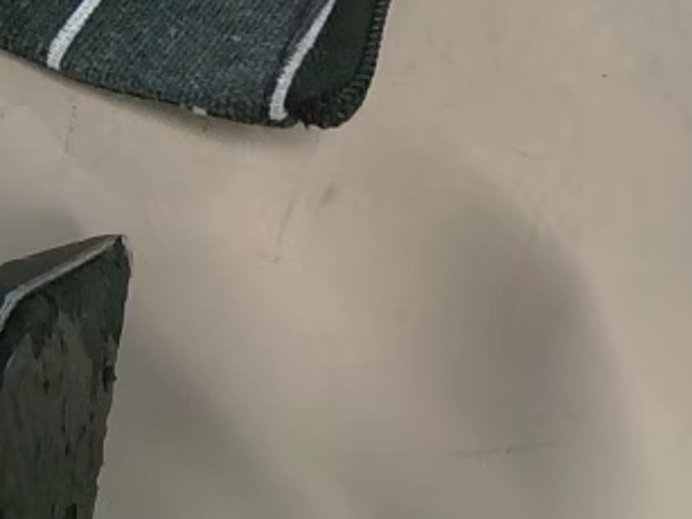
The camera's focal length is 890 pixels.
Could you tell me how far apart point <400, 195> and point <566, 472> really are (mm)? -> About 45 mm.
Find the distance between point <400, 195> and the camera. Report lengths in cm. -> That's 12.8 cm.
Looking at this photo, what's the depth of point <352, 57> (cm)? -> About 12.7 cm.
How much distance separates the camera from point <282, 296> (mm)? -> Point <282, 296> sits about 118 mm away.
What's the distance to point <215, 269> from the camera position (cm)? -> Depth: 11.7 cm.
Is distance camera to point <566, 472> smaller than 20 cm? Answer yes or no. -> yes
